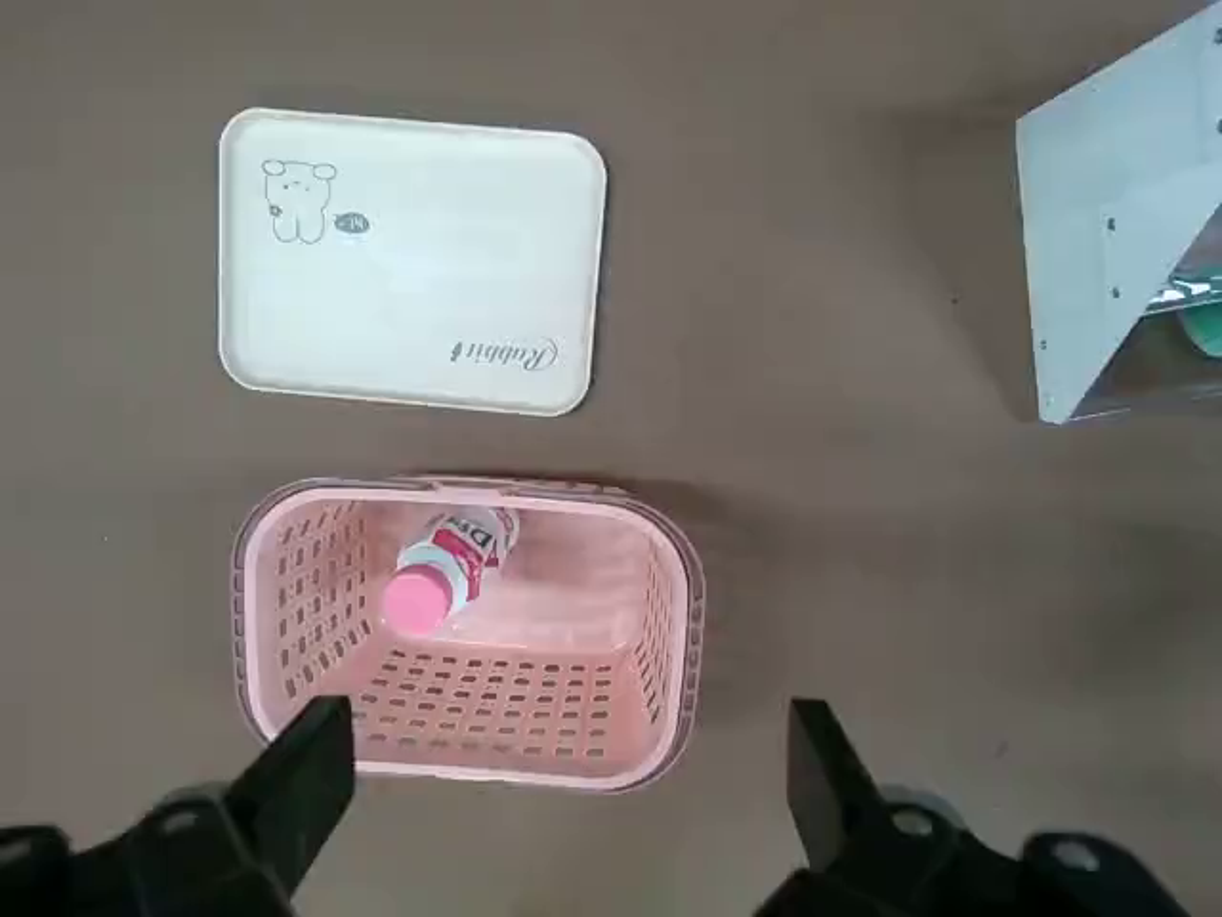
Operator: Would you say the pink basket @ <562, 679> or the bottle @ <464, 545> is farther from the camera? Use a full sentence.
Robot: As for the pink basket @ <562, 679> and the bottle @ <464, 545>, the farther away is the pink basket.
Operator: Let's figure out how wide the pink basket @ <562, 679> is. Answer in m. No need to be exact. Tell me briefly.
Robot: The pink basket @ <562, 679> is approximately 0.20 m in width.
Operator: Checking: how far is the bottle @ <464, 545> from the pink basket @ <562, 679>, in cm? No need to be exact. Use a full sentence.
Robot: The distance of the bottle @ <464, 545> from the pink basket @ <562, 679> is about 19 cm.
